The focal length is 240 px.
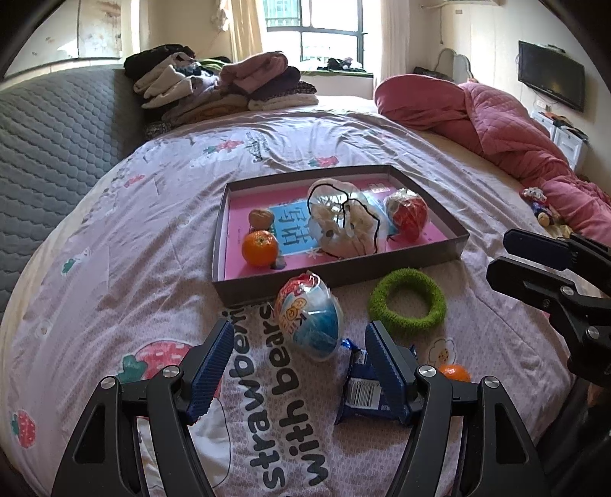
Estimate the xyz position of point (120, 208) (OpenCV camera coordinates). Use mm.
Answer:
(-390, -116, 387)

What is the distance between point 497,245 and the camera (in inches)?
10.53

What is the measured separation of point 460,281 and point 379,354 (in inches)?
7.92

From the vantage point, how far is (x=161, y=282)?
0.820 ft

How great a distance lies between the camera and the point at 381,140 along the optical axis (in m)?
0.561

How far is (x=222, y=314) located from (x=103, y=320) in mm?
161

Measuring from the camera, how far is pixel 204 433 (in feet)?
0.442

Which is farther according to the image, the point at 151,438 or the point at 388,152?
the point at 388,152

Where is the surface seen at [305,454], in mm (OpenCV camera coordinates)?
(2, 138, 129)

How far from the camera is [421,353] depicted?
179mm

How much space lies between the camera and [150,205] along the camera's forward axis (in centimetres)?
38.3

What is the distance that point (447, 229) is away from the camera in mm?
278

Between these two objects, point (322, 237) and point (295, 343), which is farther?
point (322, 237)

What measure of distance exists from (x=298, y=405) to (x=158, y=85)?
143.6cm

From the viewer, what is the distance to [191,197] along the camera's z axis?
38.8 cm

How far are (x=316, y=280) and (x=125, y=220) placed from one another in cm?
39.9

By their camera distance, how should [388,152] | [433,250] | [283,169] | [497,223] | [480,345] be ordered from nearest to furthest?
[480,345] < [433,250] < [497,223] < [283,169] < [388,152]
